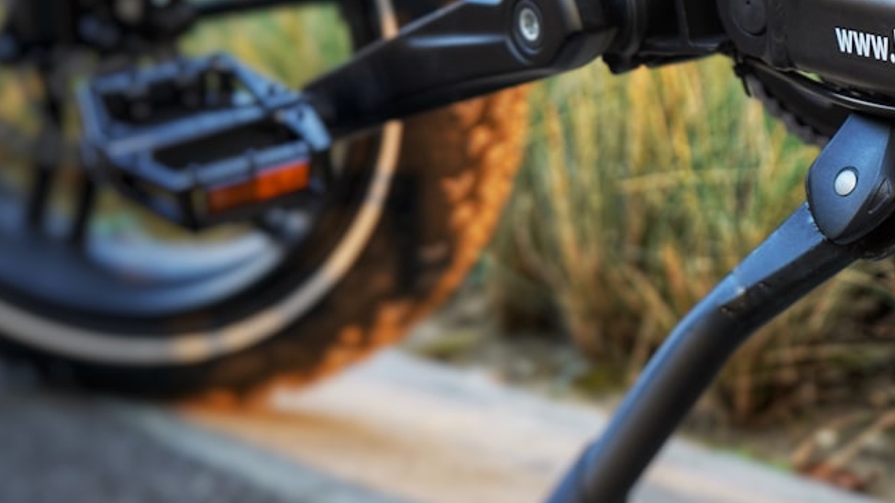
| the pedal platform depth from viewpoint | 1.2 meters |
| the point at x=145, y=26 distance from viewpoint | 1.4 meters |
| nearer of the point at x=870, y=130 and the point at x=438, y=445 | the point at x=870, y=130 |
